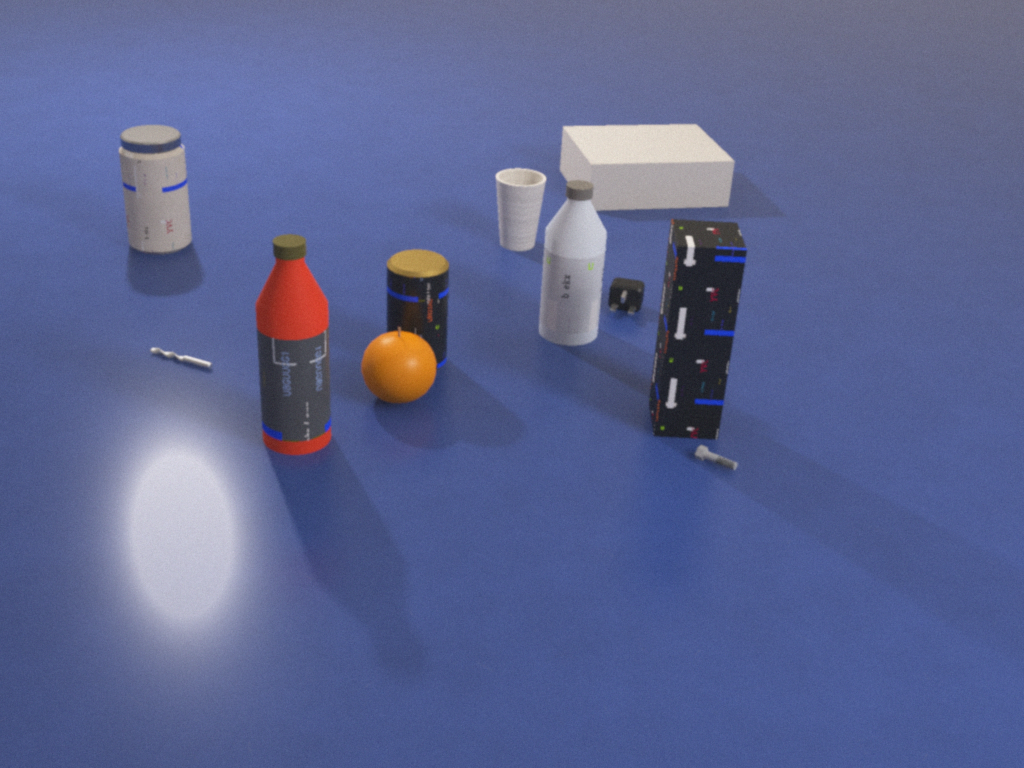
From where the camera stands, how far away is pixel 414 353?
126.8cm

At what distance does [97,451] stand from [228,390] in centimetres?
16.1

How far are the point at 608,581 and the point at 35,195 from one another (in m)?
1.105

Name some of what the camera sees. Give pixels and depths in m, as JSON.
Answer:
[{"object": "box", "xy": [696, 327], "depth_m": 1.210}]

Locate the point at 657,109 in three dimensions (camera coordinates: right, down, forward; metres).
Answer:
(0.262, -0.495, 2.256)

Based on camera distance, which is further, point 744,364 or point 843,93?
point 843,93

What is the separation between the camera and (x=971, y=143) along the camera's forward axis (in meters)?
2.174

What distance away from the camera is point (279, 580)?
104.2 centimetres

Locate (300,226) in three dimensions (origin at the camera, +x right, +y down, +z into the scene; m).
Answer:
(-0.288, -0.214, 1.702)

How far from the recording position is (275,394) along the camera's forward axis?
117.9cm

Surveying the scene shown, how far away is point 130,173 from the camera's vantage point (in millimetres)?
1544

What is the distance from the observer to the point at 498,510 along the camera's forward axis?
3.757 feet

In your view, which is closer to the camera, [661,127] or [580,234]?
[580,234]

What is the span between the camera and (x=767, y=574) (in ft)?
3.551

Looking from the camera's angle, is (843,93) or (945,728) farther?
(843,93)

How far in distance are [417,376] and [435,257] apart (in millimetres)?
144

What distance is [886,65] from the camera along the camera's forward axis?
2609 millimetres

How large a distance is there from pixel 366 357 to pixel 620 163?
652mm
